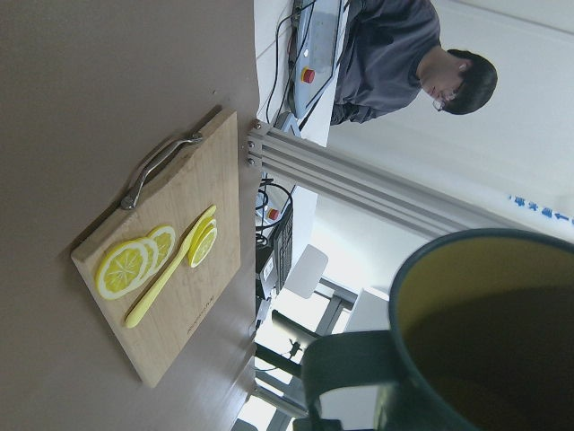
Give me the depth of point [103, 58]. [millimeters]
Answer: 297 mm
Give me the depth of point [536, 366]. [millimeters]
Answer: 165 mm
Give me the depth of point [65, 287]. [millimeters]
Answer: 358 mm
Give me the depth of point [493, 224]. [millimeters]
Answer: 482 mm
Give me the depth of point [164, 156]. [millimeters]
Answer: 396 mm
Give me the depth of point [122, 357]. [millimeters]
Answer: 502 mm
